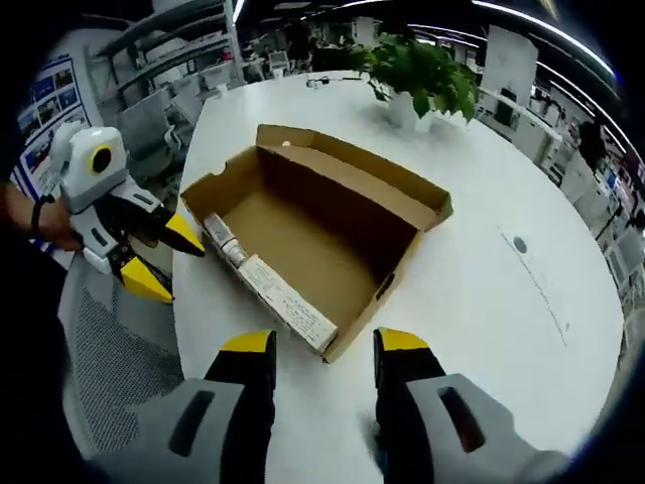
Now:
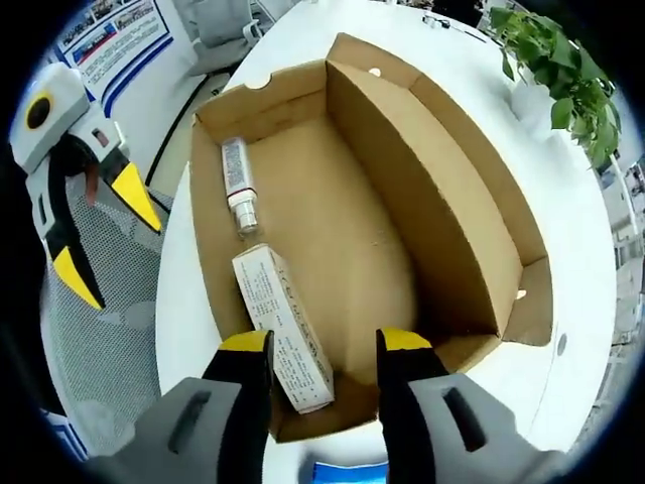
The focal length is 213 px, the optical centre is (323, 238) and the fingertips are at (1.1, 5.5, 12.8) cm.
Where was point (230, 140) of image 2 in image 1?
[209, 216]
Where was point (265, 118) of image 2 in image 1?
[228, 195]
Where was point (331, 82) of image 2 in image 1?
[263, 159]
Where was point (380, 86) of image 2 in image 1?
[294, 150]
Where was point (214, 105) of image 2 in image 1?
[192, 193]
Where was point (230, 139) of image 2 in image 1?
[209, 215]
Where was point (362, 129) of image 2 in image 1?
[293, 181]
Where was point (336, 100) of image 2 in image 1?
[270, 170]
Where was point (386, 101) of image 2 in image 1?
[301, 159]
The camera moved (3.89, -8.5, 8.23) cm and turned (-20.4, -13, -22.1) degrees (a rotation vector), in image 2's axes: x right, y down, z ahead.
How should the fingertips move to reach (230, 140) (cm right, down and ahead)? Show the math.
Same point in image 1: (209, 216)
Lens distortion: large, but it mostly cancels out here
Without the rotation = (209, 216) rotated by (20.4, 13, 22.1) degrees = (285, 104)
Shift in x = 285 - 230 = 55 px
Pixels from centre = 285 - 323 = -38 px
Depth = (focal length * move right - pixels from centre * move ahead) / shift = (213 * 3.89 - (-38) * 8.23) / 55 = (828.57 - (-312.74)) / 55 = 1141.31 / 55 = 20.8 cm
Right of the camera ≈ -10.7 cm
Down from the camera ≈ -11.2 cm
From the fingertips = (right, down, depth) - fingertips = (-10.7, -11.2, 20.8) - (1.1, 5.5, 12.8) = (-11.8, -16.7, 8.0) cm
Is that point where the fingertips would close? no
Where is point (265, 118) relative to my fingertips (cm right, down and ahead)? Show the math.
Same point in image 1: (228, 195)
Lens distortion: large, but it mostly cancels out here
Without the rotation = (228, 195) rotated by (20.4, 13, 22.1) degrees = (310, 85)
Shift in x = 310 - 265 = 45 px
Pixels from centre = 310 - 323 = -13 px
Depth = (focal length * move right - pixels from centre * move ahead) / shift = (213 * 3.89 - (-13) * 8.23) / 45 = (828.57 - (-106.99)) / 45 = 935.56 / 45 = 20.8 cm
Right of the camera ≈ -6.6 cm
Down from the camera ≈ -13.6 cm
From the fingertips = (right, down, depth) - fingertips = (-6.6, -13.6, 20.8) - (1.1, 5.5, 12.8) = (-7.7, -19.1, 8.0) cm
Is that point where the fingertips would close? no
